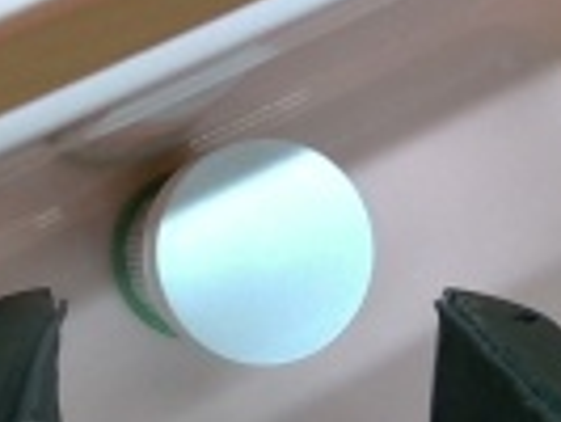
Which one is less deep in the scene, the spot at column 44, row 213 or the spot at column 533, row 263? spot at column 44, row 213
Find the real distance, not the image one, between the spot at column 533, row 56 and the spot at column 558, row 27. I need it in inches. Digits only. 0.4
Which of these is closer to the viewer: the spot at column 533, row 56 or the spot at column 6, row 6? spot at column 6, row 6
Which has more distance from the camera: the spot at column 558, row 27 or the spot at column 18, row 187? spot at column 558, row 27
Give an estimate of the distance between the spot at column 6, row 6 and the spot at column 533, row 263. I need it in inches. Digits only. 7.2
What's the depth to the spot at column 504, row 217, in inches? Digits only. 9.5
Say how far the spot at column 504, row 217 is from the spot at column 44, row 213. I need it in inches. Digits only. 4.6
